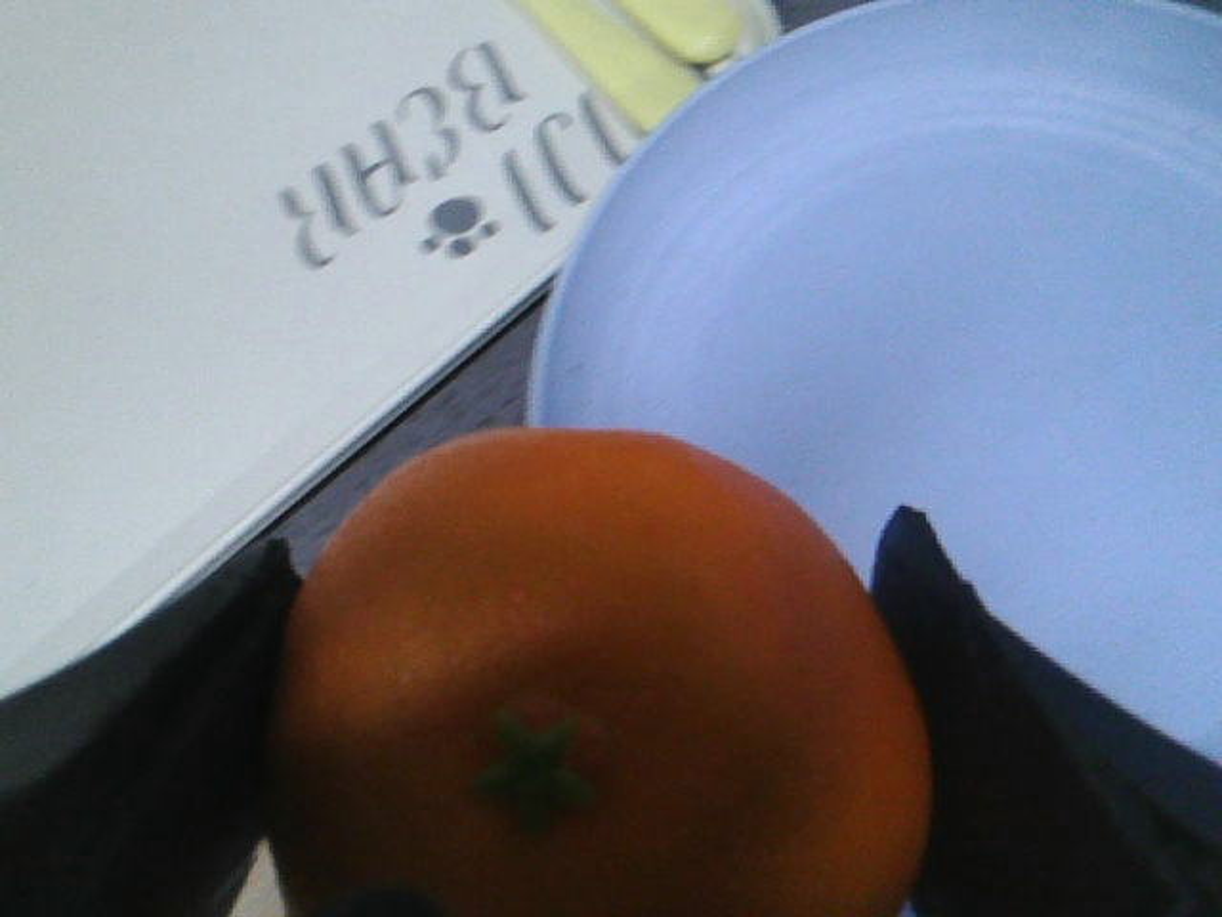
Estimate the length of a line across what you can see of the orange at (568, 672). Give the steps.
Physical size ≈ 6.3 cm
Edges: (283, 672), (905, 672)
Size in pixels = 905 - 283 = 622 px
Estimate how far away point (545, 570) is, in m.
0.085
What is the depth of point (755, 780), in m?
0.080
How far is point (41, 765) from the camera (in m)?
0.066
